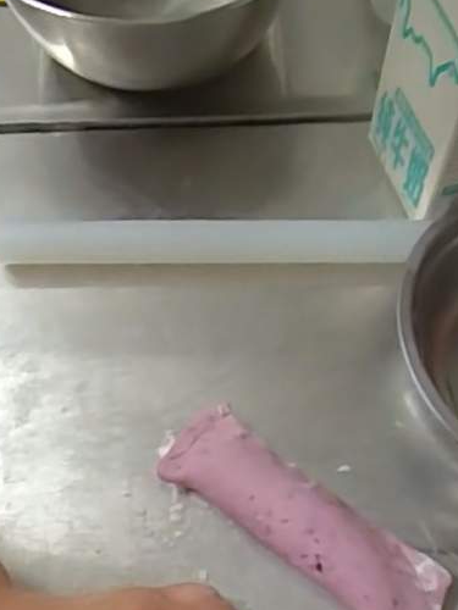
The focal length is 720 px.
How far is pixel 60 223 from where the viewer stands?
44.1cm

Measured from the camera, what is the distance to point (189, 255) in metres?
0.44

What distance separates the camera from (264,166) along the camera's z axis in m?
0.50

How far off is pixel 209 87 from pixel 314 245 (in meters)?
0.14

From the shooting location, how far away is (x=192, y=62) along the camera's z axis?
48.0 cm

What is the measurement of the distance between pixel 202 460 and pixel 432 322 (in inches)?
5.95

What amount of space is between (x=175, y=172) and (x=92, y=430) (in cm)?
18.9

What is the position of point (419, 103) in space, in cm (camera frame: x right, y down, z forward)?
(10.6, -11.2, 40.3)

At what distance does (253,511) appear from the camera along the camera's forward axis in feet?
1.13

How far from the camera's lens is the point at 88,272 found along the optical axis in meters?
0.44

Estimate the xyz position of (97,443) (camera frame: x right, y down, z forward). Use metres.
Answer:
(-0.071, 0.075, 0.390)

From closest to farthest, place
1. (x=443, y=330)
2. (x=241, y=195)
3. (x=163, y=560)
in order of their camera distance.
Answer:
(x=163, y=560)
(x=443, y=330)
(x=241, y=195)

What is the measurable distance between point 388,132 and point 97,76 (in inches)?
7.79

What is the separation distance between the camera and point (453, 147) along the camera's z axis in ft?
1.26

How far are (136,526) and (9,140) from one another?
0.29 m

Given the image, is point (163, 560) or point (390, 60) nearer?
point (163, 560)

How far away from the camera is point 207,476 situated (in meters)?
0.36

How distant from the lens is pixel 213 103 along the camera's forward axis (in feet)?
1.65

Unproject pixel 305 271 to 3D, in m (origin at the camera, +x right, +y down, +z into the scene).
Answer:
(0.047, -0.020, 0.441)

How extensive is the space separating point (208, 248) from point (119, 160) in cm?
11.0

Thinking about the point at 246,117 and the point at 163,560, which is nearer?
the point at 163,560

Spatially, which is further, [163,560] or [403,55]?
[403,55]

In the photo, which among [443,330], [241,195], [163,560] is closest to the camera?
[163,560]
